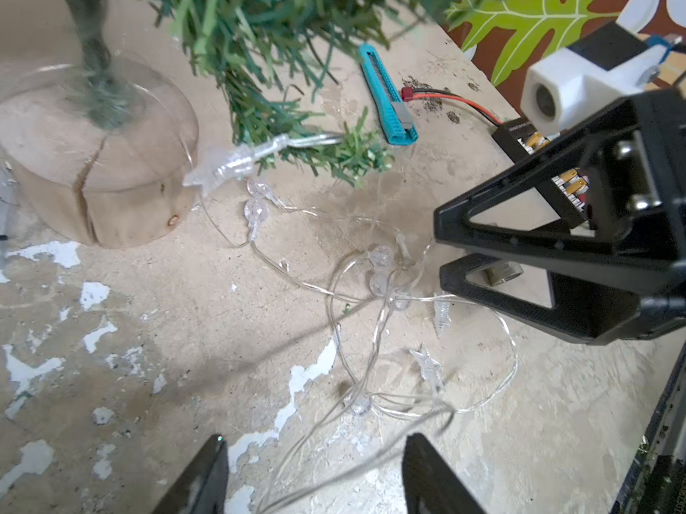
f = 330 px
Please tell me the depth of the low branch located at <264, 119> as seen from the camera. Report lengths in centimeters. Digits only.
12.3
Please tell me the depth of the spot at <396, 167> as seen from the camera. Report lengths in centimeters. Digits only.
33.0
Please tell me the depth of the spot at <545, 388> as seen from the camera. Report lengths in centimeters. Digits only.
27.5
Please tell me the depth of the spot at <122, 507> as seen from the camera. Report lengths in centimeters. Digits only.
13.9
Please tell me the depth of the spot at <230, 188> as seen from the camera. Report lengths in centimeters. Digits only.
24.0
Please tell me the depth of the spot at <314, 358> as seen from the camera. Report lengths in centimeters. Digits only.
20.8
